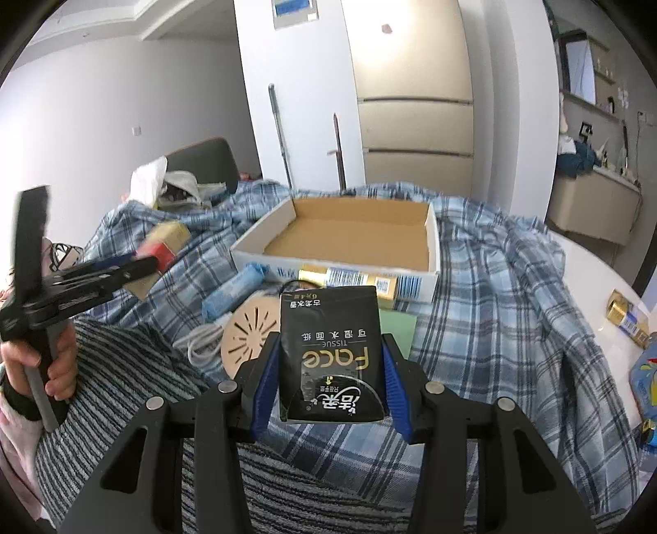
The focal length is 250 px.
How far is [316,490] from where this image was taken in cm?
10.0

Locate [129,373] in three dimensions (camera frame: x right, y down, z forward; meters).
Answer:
(-0.176, 0.088, 0.159)

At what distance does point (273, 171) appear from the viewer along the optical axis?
1830 millimetres

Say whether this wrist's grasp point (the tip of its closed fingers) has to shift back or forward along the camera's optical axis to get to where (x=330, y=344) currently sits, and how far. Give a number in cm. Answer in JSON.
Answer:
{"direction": "back", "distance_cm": 2.1}

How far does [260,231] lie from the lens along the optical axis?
1.160ft

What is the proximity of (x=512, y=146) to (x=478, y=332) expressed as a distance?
1.270 metres

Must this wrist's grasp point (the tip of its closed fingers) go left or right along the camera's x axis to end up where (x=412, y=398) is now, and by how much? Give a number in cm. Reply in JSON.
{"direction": "right", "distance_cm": 2.7}

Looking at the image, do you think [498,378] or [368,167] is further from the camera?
[368,167]

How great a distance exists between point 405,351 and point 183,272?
0.328m

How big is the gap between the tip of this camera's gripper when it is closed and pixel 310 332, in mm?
22

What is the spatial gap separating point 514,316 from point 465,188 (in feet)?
3.319

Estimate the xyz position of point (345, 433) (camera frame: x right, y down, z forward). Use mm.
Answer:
(13, 113, 154)

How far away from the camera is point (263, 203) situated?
19.53 inches

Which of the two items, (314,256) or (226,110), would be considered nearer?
(314,256)

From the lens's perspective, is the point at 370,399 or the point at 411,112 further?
the point at 411,112

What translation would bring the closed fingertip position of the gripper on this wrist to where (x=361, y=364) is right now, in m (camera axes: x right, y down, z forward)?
(0.014, 0.002, -0.026)

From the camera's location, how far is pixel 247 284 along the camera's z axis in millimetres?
256

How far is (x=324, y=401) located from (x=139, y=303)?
32.3 centimetres

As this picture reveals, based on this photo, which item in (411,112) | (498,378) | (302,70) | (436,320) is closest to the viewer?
(498,378)

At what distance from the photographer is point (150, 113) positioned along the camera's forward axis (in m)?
1.712

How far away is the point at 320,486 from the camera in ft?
0.339

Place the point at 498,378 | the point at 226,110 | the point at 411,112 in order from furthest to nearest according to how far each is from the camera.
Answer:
the point at 226,110, the point at 411,112, the point at 498,378

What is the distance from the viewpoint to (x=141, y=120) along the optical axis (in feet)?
5.415

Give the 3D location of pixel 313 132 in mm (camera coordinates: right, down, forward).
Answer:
(-100, -981, 1550)

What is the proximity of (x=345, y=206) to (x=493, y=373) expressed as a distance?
12.90 inches

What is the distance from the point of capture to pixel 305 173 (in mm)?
1768

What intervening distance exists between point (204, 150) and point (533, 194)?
1564 millimetres
